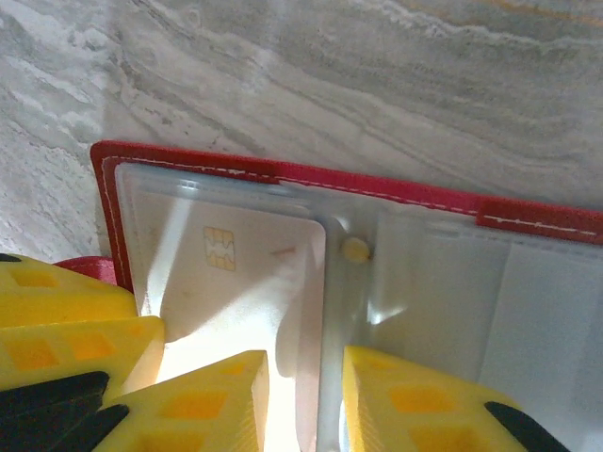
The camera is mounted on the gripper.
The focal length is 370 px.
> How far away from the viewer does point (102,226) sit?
around 0.120 meters
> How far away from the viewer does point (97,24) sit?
around 0.091 meters
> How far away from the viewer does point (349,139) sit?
around 0.077 meters
